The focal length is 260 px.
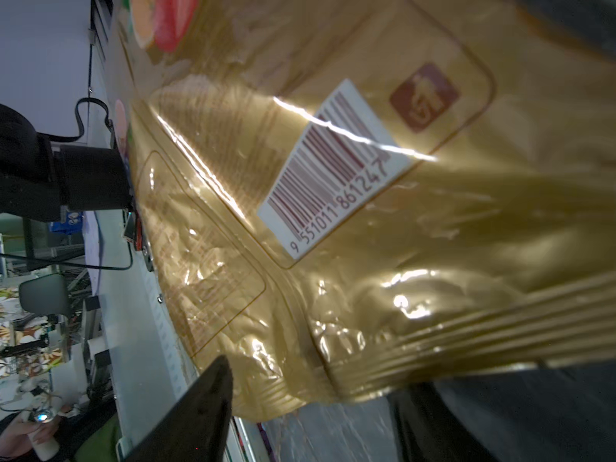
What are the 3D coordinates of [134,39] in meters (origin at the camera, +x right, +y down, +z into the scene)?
(-0.076, -0.078, 0.111)

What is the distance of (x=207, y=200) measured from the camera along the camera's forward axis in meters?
0.107

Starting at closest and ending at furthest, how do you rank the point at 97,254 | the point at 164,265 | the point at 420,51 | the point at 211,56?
the point at 420,51, the point at 211,56, the point at 164,265, the point at 97,254

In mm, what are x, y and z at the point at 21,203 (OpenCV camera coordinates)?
(-243, -22, 218)

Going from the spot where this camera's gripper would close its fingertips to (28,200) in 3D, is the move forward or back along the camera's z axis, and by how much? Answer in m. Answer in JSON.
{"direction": "forward", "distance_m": 0.123}

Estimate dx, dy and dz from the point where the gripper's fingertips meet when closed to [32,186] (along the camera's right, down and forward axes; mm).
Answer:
(-233, -84, 120)

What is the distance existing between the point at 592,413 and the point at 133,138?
18.9 centimetres

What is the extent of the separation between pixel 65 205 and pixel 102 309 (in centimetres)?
44.2

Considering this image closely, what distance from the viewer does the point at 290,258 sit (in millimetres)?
89

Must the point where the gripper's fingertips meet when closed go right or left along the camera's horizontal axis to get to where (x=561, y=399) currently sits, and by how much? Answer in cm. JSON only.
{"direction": "right", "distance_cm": 6.3}

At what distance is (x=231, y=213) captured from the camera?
0.329ft

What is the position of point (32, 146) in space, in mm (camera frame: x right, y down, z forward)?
(-243, -69, 226)

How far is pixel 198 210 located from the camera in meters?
0.112

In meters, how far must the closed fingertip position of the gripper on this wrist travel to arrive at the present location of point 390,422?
0.037

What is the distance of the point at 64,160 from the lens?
9.57 inches

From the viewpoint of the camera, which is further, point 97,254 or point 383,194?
point 97,254

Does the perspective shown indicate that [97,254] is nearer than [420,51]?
No

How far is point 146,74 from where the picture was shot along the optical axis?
0.111 m

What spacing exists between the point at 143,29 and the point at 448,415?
16.3 centimetres

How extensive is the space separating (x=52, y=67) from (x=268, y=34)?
56.8 centimetres

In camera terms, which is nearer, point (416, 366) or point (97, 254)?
point (416, 366)

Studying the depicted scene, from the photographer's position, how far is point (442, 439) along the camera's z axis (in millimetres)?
64

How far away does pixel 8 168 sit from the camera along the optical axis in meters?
0.207

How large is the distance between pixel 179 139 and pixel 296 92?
6.3 centimetres

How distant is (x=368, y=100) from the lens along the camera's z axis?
0.060 meters

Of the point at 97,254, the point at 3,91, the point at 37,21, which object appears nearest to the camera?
the point at 37,21

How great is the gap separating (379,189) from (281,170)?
31 millimetres
